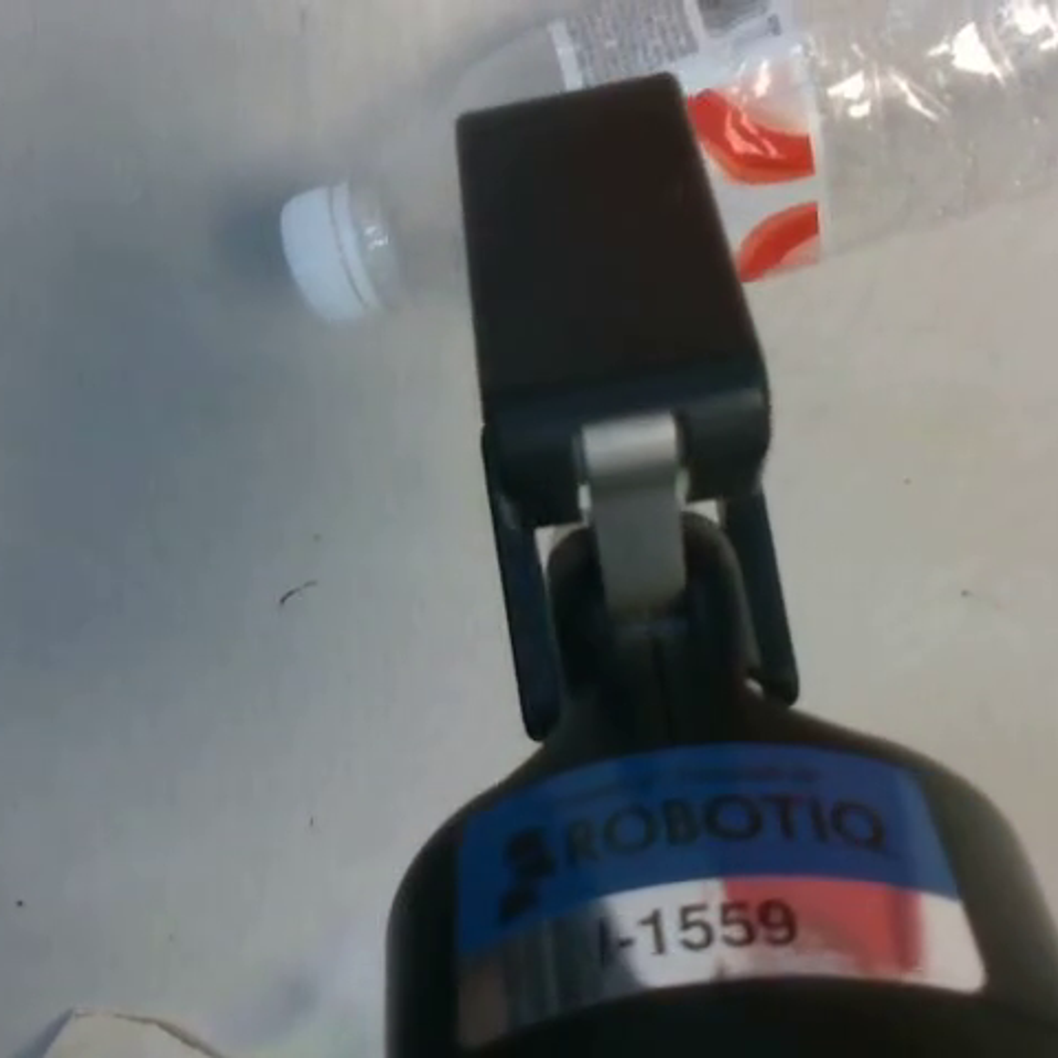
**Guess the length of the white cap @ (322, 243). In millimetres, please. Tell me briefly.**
Judging from the image, the white cap @ (322, 243) is about 31 mm long.

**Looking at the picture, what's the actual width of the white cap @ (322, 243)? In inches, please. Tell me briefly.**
The width of the white cap @ (322, 243) is 0.7 in.

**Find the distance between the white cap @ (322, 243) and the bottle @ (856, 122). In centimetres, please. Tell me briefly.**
The distance separating the white cap @ (322, 243) and the bottle @ (856, 122) is roughly 12.0 cm.

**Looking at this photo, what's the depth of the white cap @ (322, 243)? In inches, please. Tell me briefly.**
In camera coordinates, the white cap @ (322, 243) has a depth of 12.4 in.

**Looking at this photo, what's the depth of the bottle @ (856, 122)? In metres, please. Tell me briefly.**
The bottle @ (856, 122) appears at a camera distance of 0.279 m.

